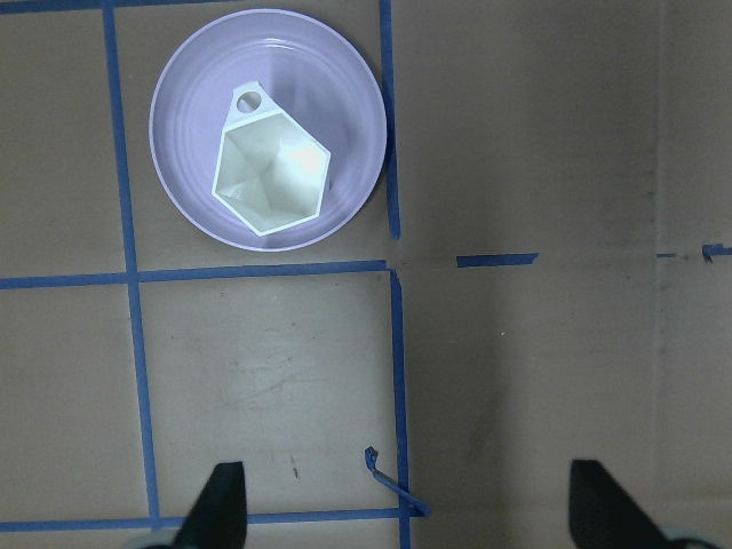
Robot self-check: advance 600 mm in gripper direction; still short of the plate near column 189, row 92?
No
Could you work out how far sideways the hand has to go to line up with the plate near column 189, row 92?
16.6 cm left
